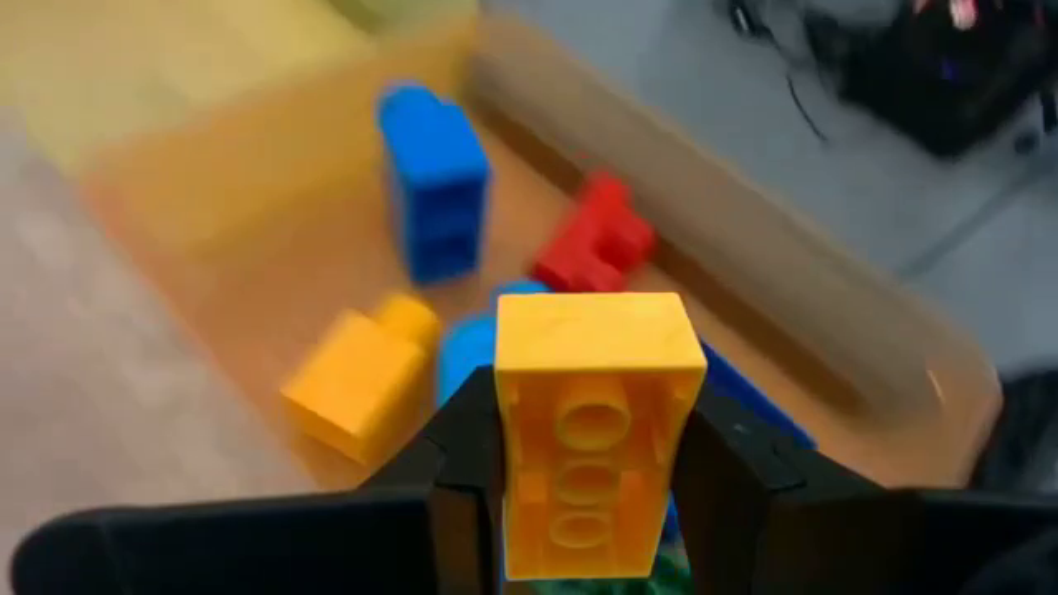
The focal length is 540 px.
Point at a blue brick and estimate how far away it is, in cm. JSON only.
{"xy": [435, 154], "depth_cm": 19.4}
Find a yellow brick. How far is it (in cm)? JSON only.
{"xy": [600, 361], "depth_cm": 8.4}
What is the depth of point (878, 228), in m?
1.566
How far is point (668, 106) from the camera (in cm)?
174.2
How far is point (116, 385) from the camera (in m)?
0.194
